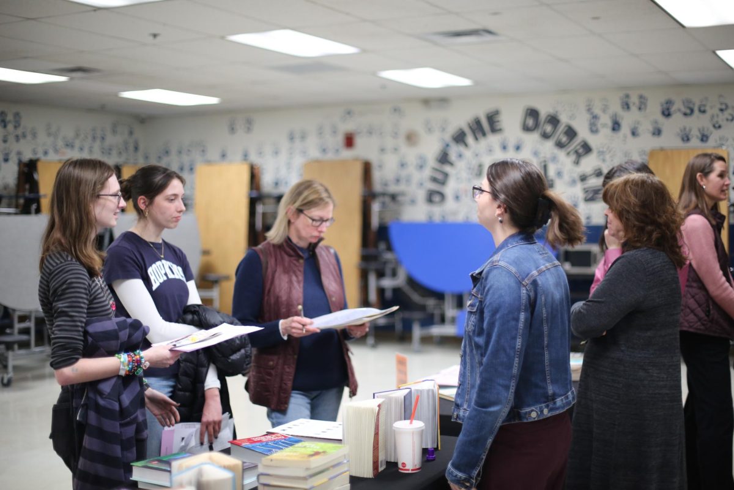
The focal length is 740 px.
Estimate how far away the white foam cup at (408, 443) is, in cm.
205.5
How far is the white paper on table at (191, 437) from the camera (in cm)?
239.6
